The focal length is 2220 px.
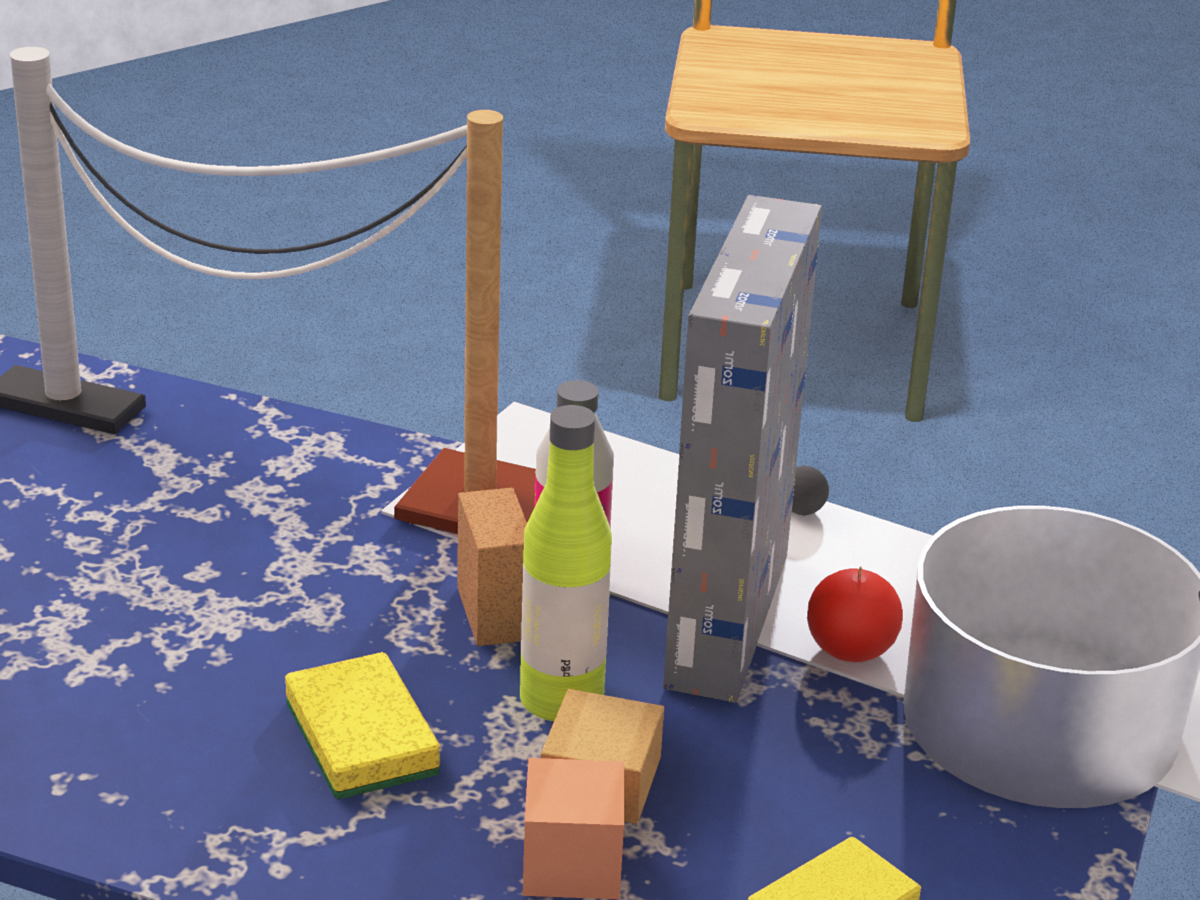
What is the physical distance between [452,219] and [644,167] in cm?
43.0

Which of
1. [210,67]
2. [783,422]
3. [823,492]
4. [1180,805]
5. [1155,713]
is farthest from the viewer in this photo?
[210,67]

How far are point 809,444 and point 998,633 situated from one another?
1689 millimetres

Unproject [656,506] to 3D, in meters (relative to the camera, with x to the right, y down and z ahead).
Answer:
(0.046, 0.046, 1.794)

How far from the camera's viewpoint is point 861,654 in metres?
1.598

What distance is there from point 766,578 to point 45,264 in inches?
25.50

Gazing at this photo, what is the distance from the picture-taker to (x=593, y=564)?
149.3cm

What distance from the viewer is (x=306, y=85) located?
4.449 meters

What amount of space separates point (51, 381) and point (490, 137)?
0.489 m

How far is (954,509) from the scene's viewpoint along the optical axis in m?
3.195

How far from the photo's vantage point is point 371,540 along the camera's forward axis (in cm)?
174.0

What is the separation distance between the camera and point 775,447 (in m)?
1.548

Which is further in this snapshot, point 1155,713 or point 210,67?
point 210,67

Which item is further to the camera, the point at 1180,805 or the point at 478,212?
the point at 1180,805

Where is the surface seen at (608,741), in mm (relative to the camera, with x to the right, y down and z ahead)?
(6, 193, 1467)

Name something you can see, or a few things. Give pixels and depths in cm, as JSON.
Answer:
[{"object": "pot", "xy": [1061, 619], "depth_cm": 164.2}, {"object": "sponge", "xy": [362, 725], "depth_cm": 150.3}]

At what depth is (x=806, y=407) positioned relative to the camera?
11.247ft

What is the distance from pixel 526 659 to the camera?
1.546m
